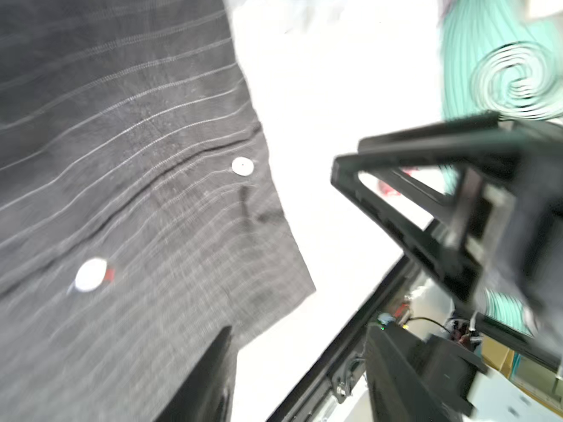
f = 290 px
How far must the jaws travel forward to reach the level of the striped fabric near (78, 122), in cm? Leave out the unit. 9.7
How big is the sideways gap from the hand to the striped fabric, and which way, in cm? 12.5 to the left
In the wrist camera's image, what's the vertical gap between the striped fabric and the gripper's pointing direction, in cm? 3.8 up
